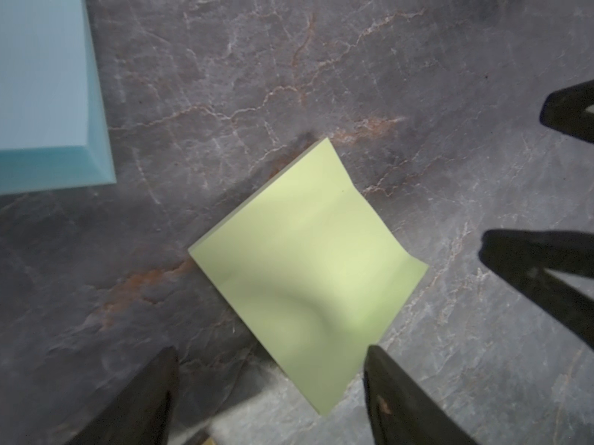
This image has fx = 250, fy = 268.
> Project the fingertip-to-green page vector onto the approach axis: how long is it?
1.1 in.
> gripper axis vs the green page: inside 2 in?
Yes.
